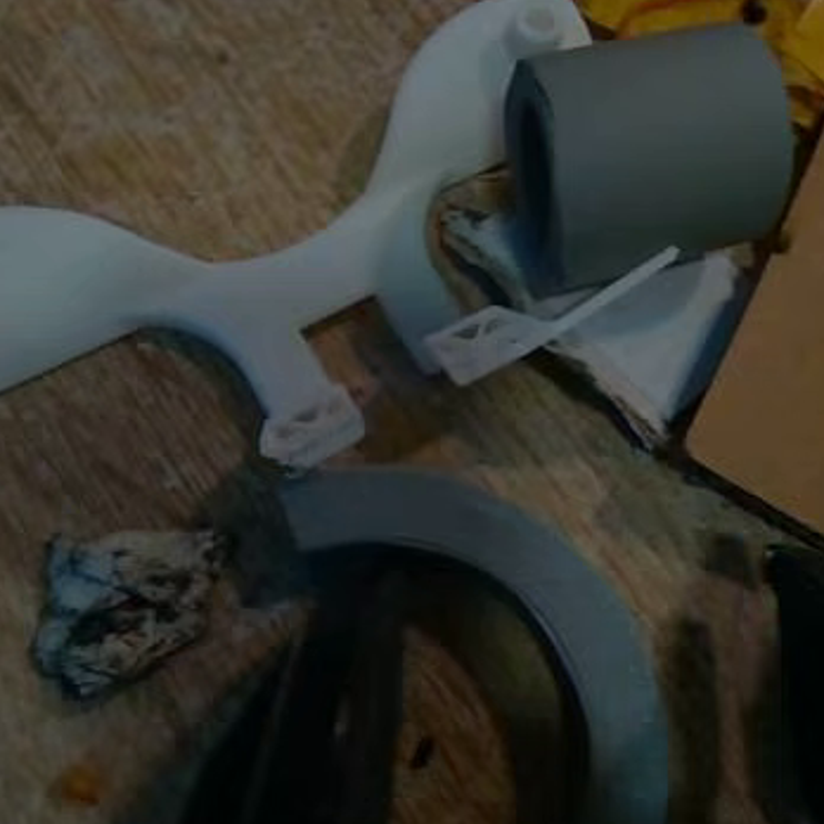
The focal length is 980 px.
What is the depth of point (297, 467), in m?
0.12
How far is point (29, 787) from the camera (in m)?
0.11
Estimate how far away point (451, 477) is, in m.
0.12
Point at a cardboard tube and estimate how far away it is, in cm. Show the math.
Position in the image: (649, 143)
Opposite edges: (515, 179), (788, 132)
Apparent size = √((788 − 515)² + (179 − 132)²) = 277 px
Actual size ≈ 3.4 cm
Depth = focal length × actual size ÷ apparent size = 980 × 3.4 ÷ 277 = 12.0 cm
